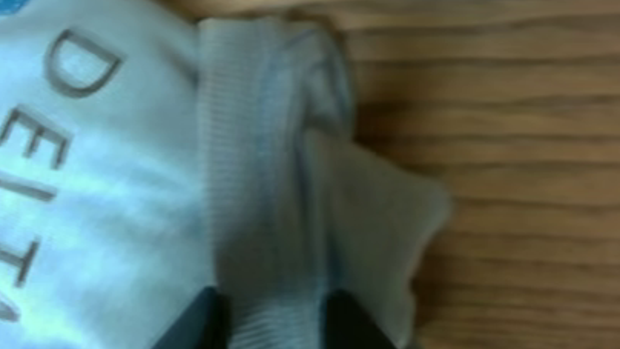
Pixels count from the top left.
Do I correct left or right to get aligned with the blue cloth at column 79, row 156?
left
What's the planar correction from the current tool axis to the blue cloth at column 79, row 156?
left: 4.0 centimeters; up: 2.3 centimeters
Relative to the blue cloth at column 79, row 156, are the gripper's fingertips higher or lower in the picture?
lower
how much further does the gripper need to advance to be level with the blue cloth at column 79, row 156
2.0 centimeters
